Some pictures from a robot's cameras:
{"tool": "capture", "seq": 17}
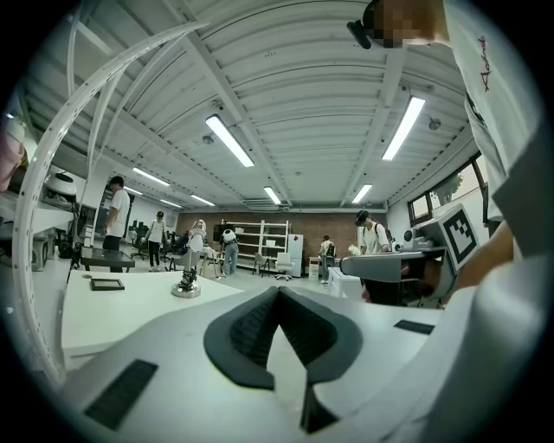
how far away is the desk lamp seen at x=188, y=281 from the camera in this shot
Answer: 1.8ft
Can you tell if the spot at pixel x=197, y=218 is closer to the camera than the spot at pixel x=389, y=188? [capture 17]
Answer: no
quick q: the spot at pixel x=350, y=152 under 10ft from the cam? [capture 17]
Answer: yes
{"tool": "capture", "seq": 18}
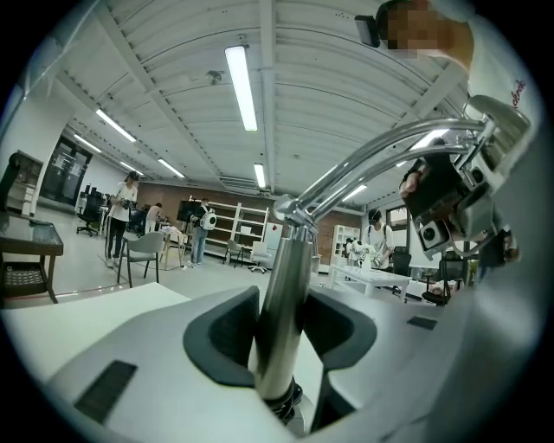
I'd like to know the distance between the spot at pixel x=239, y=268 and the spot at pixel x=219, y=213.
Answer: 7.2ft
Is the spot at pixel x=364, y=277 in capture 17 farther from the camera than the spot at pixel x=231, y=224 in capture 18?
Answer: no
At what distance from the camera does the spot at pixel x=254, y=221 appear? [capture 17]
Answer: 18.1ft
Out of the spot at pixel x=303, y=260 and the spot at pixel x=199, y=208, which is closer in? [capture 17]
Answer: the spot at pixel x=303, y=260
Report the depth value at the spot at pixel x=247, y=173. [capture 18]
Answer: 13.3ft
